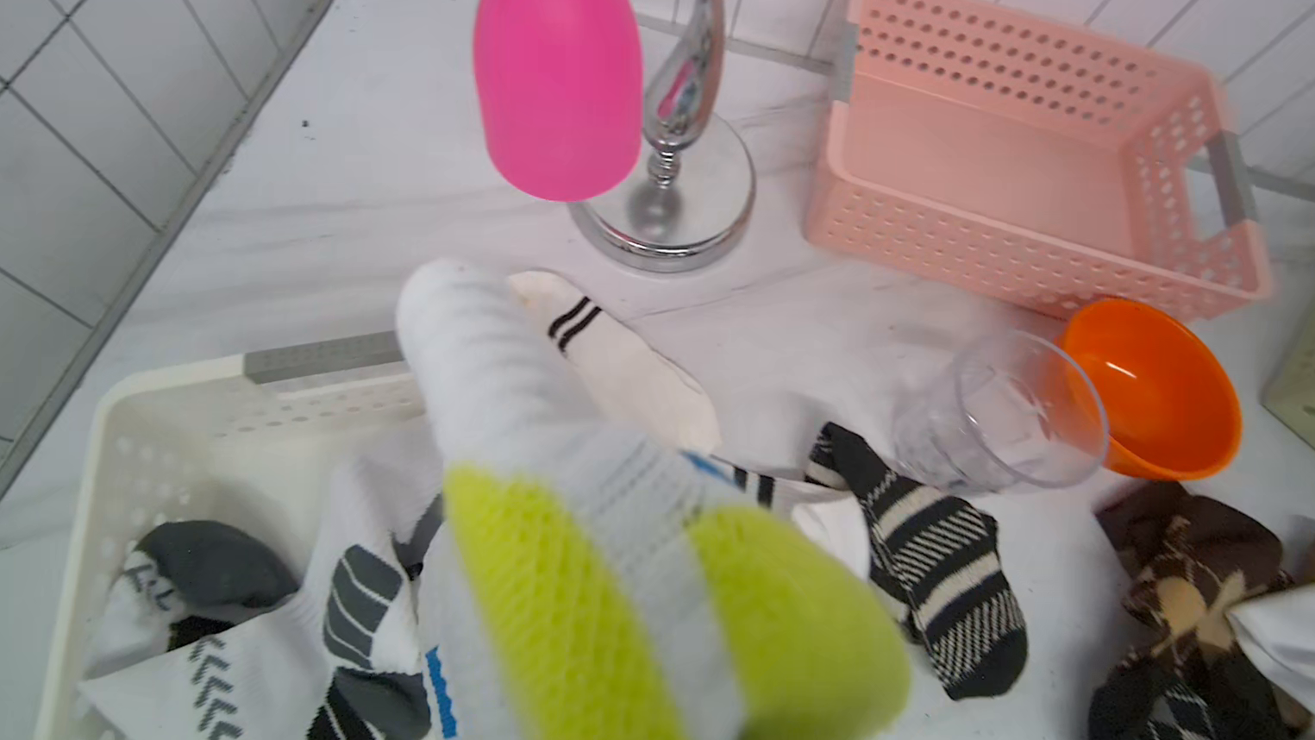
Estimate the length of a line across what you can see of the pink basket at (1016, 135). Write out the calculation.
Physical size ≈ 22.3 cm
Opposite edges: (1015, 303), (1091, 33)
Size in pixels = √((1091 − 1015)² + (303 − 33)²) = 280 px
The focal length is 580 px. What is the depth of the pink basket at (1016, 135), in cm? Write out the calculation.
Depth = focal length × physical size / size in pixels = 580 × 22.3 / 280 = 46.2 cm
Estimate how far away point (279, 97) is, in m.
0.45
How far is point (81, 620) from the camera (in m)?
0.24
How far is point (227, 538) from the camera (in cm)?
28.9
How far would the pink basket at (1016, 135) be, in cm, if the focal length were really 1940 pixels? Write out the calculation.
Depth = focal length × physical size / size in pixels = 1940 × 22.3 / 280 = 154.5 cm
